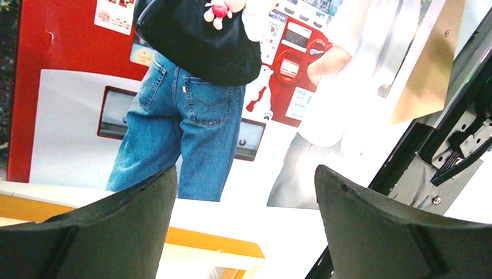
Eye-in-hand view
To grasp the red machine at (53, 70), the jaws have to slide left.
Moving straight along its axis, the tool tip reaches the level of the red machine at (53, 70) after 3 cm.
